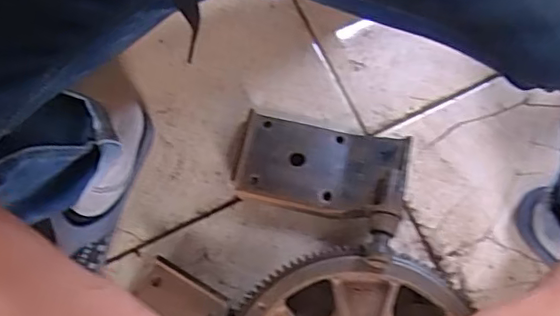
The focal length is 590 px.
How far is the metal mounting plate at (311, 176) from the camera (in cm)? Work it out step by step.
Opposite edges: (234, 171), (402, 202)
True span ≈ 20.3 cm
Apparent span = √((402 - 234)² + (202 - 171)²) = 171 px
Distance = focal length × true span / apparent span = 590 × 20.3 / 171 = 70.0 cm
